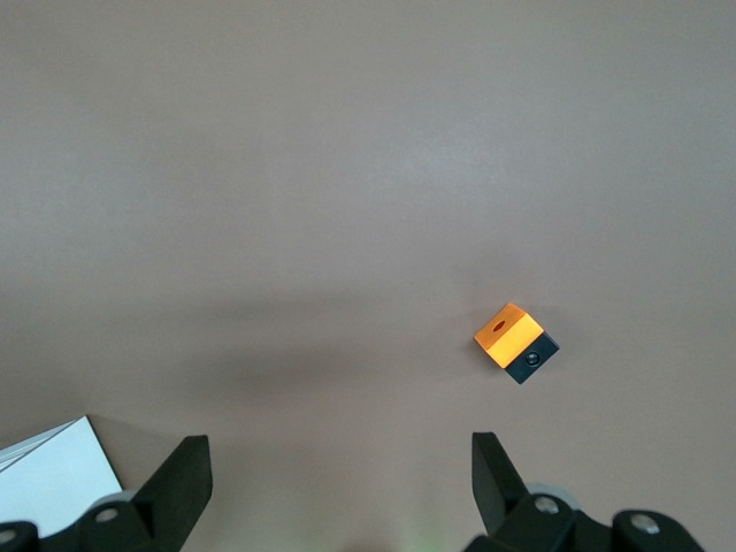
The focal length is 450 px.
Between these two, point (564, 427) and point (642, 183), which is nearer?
point (642, 183)

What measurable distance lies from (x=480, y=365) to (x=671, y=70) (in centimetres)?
46.9

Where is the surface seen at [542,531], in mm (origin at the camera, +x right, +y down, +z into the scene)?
(37, 55, 96)

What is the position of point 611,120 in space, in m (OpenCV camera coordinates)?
(0.322, -0.212, 0.592)

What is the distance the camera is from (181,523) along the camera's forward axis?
0.131 metres

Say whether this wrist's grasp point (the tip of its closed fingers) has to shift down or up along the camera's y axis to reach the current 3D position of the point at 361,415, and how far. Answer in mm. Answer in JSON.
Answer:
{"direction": "down", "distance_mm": 143}

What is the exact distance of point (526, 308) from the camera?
628 millimetres

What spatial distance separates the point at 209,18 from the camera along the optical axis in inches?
22.95

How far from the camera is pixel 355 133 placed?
1.969ft

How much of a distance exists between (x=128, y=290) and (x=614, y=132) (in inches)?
27.95

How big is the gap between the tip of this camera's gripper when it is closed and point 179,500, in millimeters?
57

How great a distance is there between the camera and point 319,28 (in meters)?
0.582

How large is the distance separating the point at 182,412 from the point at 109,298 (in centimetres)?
19.6

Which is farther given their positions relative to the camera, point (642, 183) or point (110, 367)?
point (110, 367)

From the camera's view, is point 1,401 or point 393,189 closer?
point 393,189

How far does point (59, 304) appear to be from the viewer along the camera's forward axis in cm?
63.8

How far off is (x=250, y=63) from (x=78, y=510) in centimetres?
63.4

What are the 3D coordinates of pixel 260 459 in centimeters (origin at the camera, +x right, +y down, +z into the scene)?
(-16.5, 27.3, 66.5)

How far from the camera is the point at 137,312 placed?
0.638 m

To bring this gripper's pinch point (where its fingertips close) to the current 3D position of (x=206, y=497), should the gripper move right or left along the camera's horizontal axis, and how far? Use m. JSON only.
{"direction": "left", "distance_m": 0.048}

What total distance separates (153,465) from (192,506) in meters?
0.627

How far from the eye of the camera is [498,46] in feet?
1.908

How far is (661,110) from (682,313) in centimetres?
28.1

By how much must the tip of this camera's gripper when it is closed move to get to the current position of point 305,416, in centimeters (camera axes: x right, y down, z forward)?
(-8.6, 14.5, 49.1)

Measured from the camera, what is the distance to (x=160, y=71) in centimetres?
59.3
